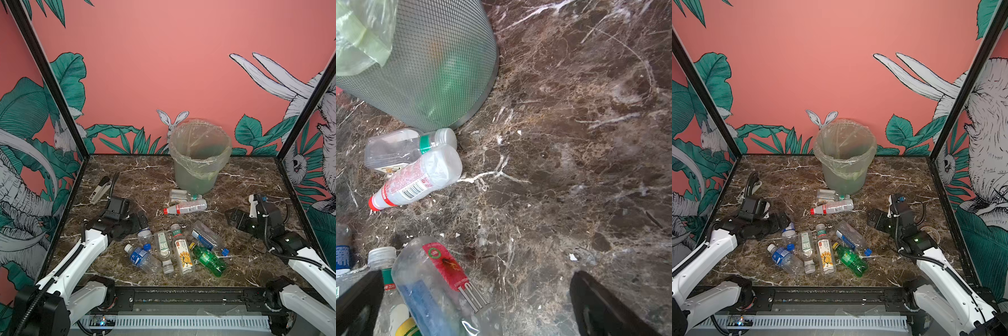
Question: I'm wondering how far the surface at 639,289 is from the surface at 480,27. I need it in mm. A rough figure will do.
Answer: Approx. 329 mm.

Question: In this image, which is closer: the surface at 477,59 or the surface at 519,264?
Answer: The surface at 519,264.

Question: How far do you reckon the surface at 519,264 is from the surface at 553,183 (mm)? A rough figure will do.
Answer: Approx. 99 mm.

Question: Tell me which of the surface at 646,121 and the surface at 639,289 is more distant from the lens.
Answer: The surface at 646,121.

